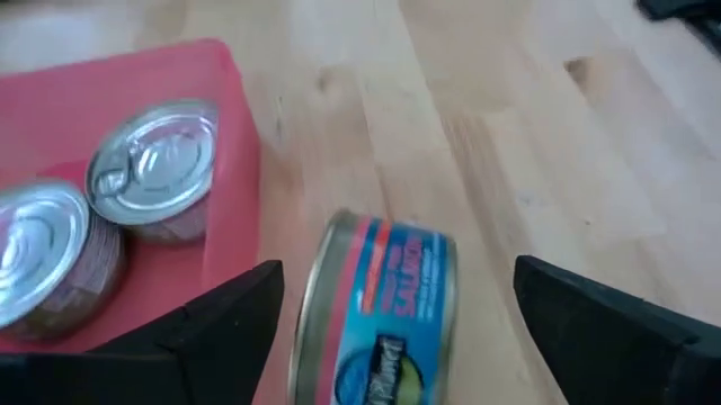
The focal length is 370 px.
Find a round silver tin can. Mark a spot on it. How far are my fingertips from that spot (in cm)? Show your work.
Where the fingertips would meet: at (397, 270), depth ≈ 11.0 cm
Round silver tin can: at (61, 243), depth ≈ 18.2 cm
Forward = object depth - fingertip depth = 18.2 - 11.0 = 7.2 cm
Right of the fingertips ≈ -16.3 cm
Down from the fingertips ≈ 0.0 cm
Distance = √(forward² + right² + down²) = √(7.2² + (-16.3)² + 0.0²) = 17.8 cm
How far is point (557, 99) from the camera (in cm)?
23.4
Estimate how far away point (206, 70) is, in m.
0.21
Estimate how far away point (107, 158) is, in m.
0.21
